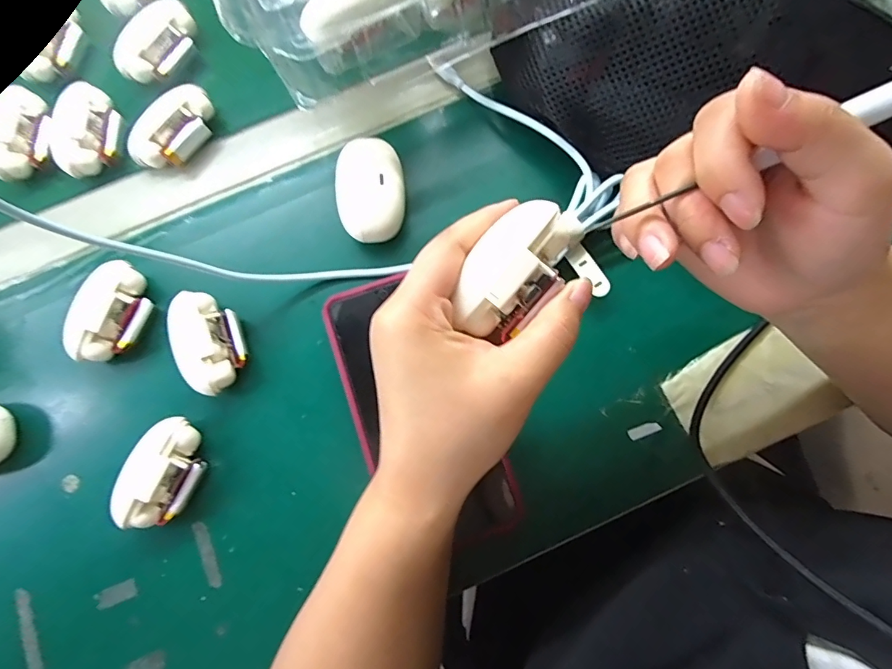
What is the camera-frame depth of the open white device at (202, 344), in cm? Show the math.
Opposite edges: (205, 292), (205, 396)
Physical span across the view ~ 6.5 cm
Span in the image = 396 - 292 = 104 px
Focal length ~ 470 px
Distance from the camera = focal length * physical span / span in the image = 470 * 6.5 / 104 = 29.4 cm
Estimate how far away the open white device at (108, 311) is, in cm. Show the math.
Opposite edges: (131, 264), (77, 361)
Physical span across the view ~ 7.1 cm
Span in the image = sqrt((131 - 77)**2 + (361 - 264)**2) = 111 px
Distance from the camera = focal length * physical span / span in the image = 470 * 7.1 / 111 = 30.1 cm
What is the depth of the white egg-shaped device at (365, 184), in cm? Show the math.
Opposite edges: (367, 137), (373, 244)
Physical span across the view ~ 7.1 cm
Span in the image = sqrt((373 - 367)**2 + (244 - 137)**2) = 107 px
Distance from the camera = focal length * physical span / span in the image = 470 * 7.1 / 107 = 31.2 cm
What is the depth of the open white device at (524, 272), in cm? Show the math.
Opposite edges: (570, 215), (459, 331)
Physical span across the view ~ 6.9 cm
Span in the image = sqrt((570 - 459)**2 + (331 - 215)**2) = 161 px
Distance from the camera = focal length * physical span / span in the image = 470 * 6.9 / 161 = 20.1 cm
